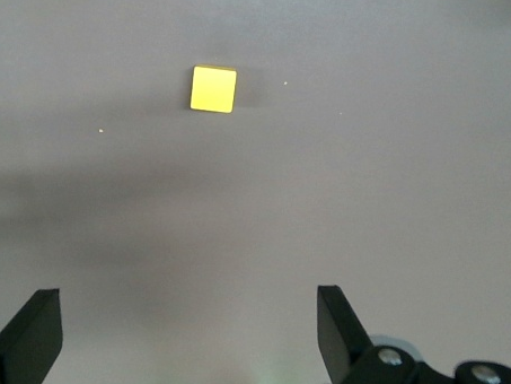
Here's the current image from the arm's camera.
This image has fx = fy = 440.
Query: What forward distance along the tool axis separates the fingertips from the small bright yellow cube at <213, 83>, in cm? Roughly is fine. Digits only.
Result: 36
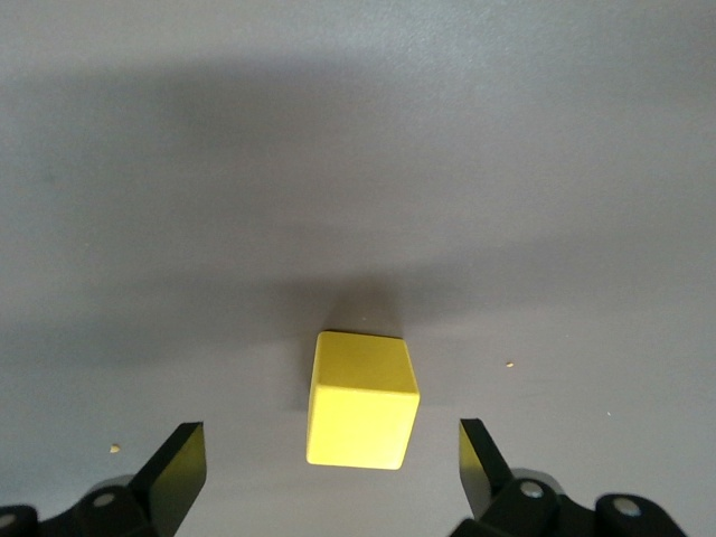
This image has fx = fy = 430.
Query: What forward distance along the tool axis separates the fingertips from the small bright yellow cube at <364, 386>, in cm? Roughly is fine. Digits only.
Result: 4
